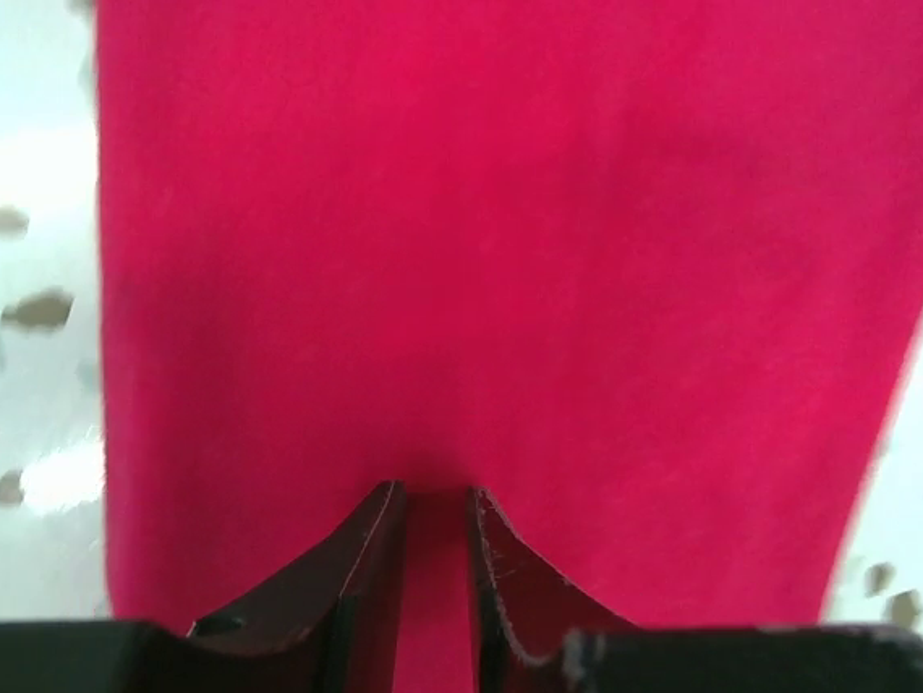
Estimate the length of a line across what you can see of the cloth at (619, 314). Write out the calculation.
Real size ≈ 21.0 cm
Edge pixels: (104, 314), (917, 314)
Size in pixels = 917 - 104 = 813 px
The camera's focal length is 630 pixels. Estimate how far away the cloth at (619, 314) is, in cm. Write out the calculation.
Depth = focal length * real size / size in pixels = 630 * 21.0 / 813 = 16.3 cm
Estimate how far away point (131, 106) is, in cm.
12.2
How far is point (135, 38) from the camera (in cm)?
11.9
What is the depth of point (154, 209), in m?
0.13
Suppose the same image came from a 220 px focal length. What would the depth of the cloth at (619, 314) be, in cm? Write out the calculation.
Depth = focal length * real size / size in pixels = 220 * 21.0 / 813 = 5.7 cm
